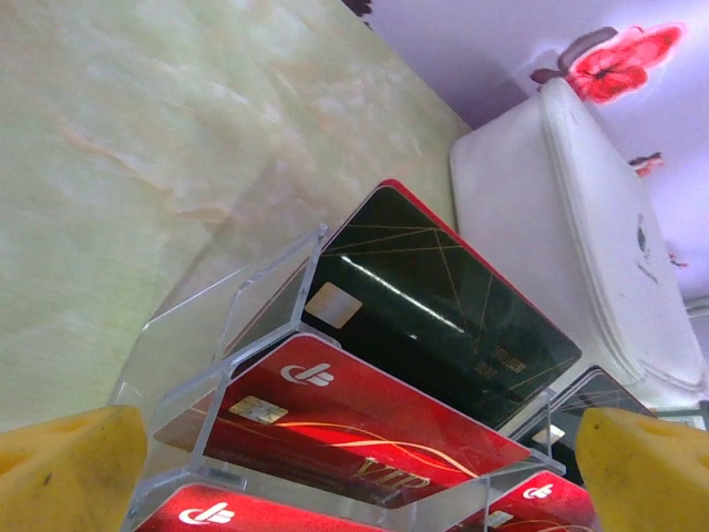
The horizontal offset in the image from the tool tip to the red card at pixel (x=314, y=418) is 10 mm to the left.
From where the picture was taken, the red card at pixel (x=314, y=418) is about 100 mm away.
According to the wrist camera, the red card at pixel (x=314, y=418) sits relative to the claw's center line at 7 mm down.
